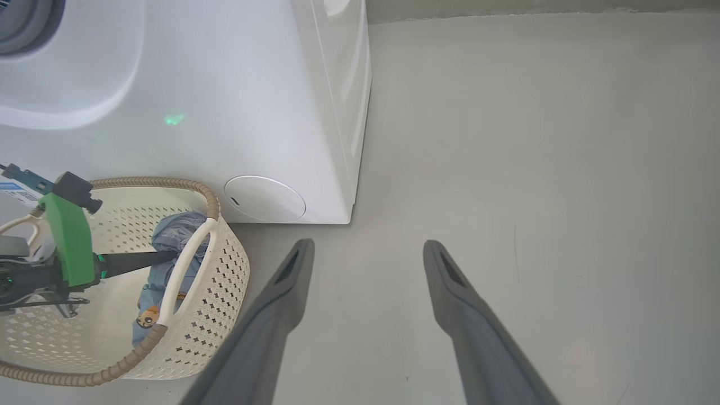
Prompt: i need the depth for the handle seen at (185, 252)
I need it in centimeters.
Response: ~24.6cm.

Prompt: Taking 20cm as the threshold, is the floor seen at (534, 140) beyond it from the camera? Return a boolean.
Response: True

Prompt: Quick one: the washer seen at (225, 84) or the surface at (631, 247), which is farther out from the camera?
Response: The surface at (631, 247).

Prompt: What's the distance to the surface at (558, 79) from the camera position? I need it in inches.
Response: ~22.1in.

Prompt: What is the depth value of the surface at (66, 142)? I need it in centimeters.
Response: ~30.6cm.

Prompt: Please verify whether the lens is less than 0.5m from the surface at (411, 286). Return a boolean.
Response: True

